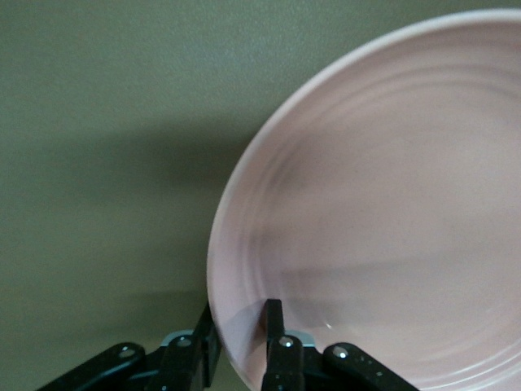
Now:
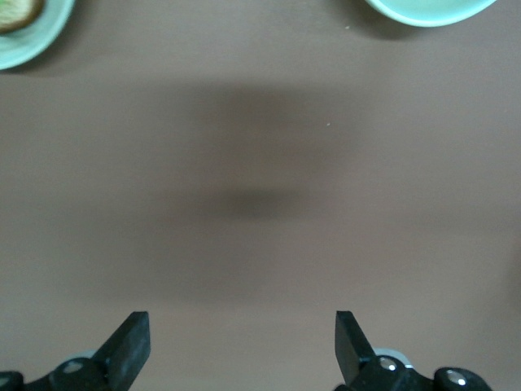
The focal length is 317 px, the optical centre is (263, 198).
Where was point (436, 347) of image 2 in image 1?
out of view
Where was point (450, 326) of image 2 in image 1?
out of view
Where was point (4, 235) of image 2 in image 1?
out of view
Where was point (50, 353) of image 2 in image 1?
out of view
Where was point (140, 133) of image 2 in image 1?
[225, 50]
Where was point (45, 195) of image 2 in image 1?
[34, 256]
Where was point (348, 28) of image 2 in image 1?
out of view
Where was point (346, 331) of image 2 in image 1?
on the gripper
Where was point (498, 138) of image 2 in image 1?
out of view
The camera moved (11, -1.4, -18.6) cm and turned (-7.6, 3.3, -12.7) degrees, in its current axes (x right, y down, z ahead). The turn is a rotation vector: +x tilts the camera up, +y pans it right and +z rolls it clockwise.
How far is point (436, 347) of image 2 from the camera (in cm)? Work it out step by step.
Match in image 1: out of view, so can't triangulate
Depth ~ 42.6 cm
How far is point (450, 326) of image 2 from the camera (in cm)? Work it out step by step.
Match in image 1: out of view, so can't triangulate
Depth ~ 41.0 cm
